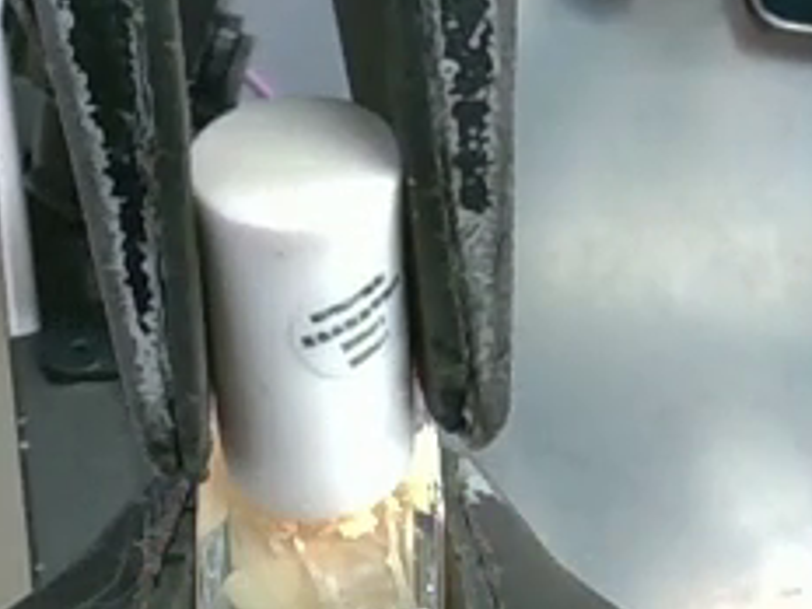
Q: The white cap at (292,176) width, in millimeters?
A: About 14 mm across.
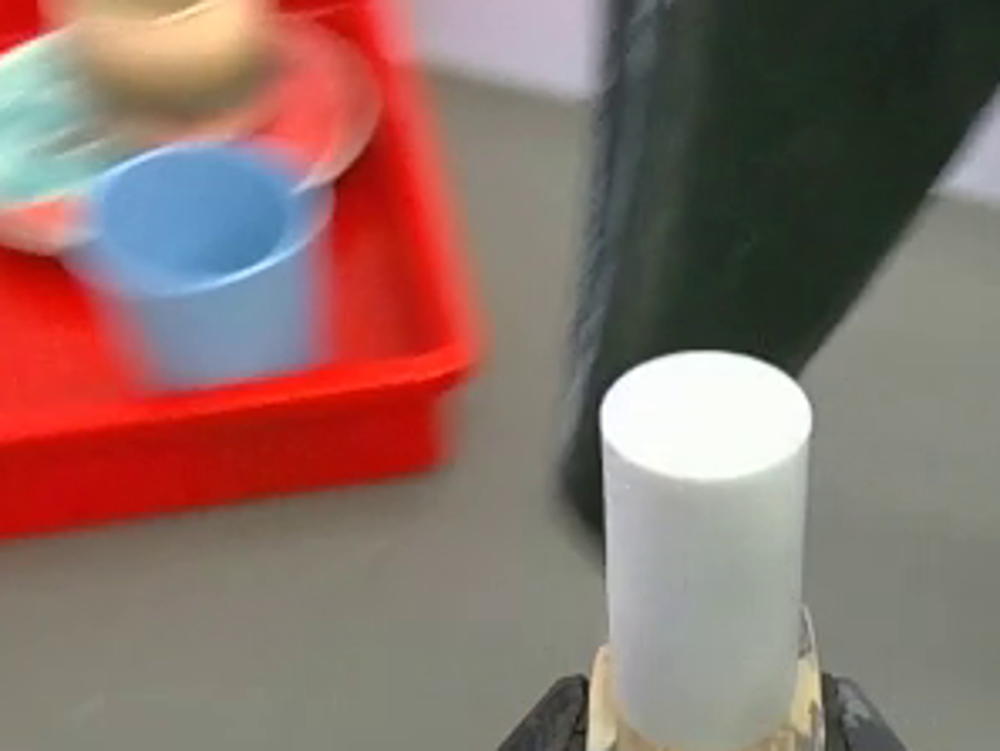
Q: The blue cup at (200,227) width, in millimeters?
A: About 85 mm across.
